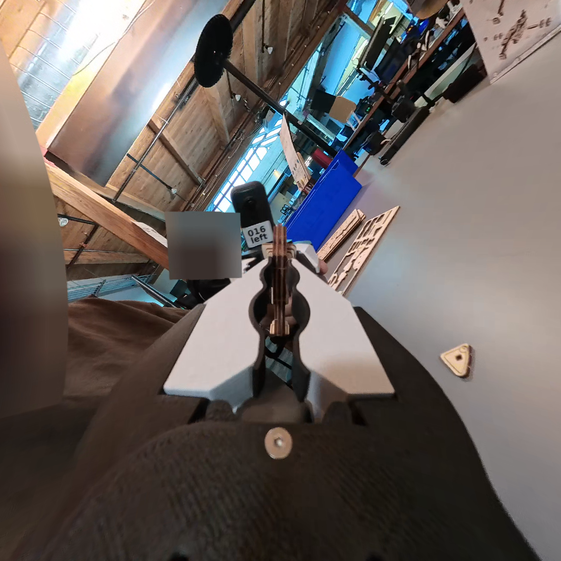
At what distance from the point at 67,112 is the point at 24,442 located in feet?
9.159

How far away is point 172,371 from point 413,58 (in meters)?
2.601

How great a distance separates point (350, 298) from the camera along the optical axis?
31.0 centimetres

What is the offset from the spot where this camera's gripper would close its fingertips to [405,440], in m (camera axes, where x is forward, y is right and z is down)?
(-0.099, 0.029, 0.051)

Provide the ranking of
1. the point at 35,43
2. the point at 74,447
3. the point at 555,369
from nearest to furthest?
the point at 555,369, the point at 74,447, the point at 35,43

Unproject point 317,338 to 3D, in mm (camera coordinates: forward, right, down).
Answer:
(79, 12, 20)

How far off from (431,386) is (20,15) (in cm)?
287.3

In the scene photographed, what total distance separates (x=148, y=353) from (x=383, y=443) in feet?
0.226

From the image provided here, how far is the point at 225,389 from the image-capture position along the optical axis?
6.5cm

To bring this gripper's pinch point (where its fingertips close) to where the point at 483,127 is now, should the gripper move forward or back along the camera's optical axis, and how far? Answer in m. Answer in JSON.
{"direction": "forward", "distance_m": 0.125}

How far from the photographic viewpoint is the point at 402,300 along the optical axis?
0.695 ft

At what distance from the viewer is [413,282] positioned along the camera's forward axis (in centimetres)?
21.4

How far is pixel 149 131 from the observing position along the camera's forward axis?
3.698 metres

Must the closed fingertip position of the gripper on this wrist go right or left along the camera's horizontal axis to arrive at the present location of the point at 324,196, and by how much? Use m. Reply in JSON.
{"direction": "right", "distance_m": 0.126}

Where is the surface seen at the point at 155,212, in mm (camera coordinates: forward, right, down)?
(4878, -2595, -1402)

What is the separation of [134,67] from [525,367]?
3.155 meters

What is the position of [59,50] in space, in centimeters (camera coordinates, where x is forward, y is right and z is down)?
(154.3, -144.7, -151.0)

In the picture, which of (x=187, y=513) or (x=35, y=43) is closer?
(x=187, y=513)

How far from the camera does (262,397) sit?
0.322 metres

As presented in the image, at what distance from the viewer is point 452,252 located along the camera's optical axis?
0.195 m

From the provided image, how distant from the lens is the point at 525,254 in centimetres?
14.0

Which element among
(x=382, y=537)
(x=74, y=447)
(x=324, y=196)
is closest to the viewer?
(x=382, y=537)

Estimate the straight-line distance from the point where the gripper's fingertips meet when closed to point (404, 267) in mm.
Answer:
155

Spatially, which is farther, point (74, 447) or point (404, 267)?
point (404, 267)

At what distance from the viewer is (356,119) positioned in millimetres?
2678

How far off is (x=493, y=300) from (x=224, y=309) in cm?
15.6
